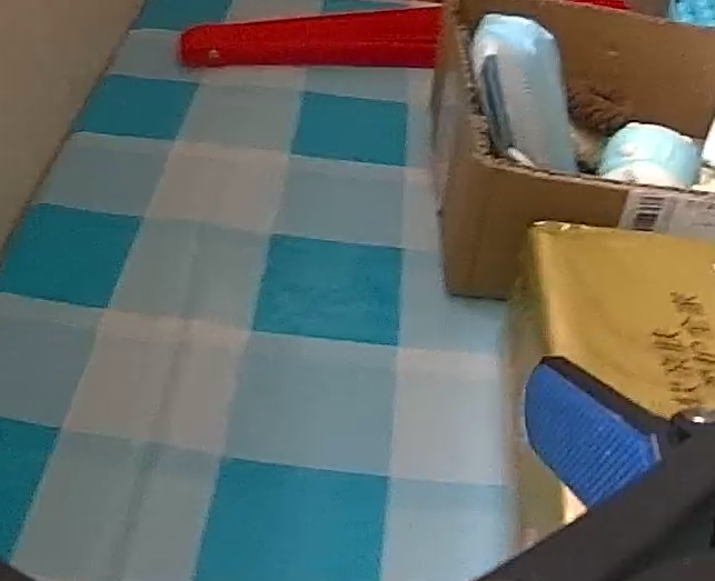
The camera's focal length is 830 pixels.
Q1. distance the surface at (x=662, y=70) and the surface at (x=623, y=262)
A1. About 179 mm

Q2. How far is the surface at (x=583, y=251) from me, looking through this camera?
A2. About 263 mm

Q3. depth of the surface at (x=623, y=262)
A3. About 260 mm

Q4. How far away does the surface at (x=662, y=70) sit from the point where this was shot?
A4. About 391 mm

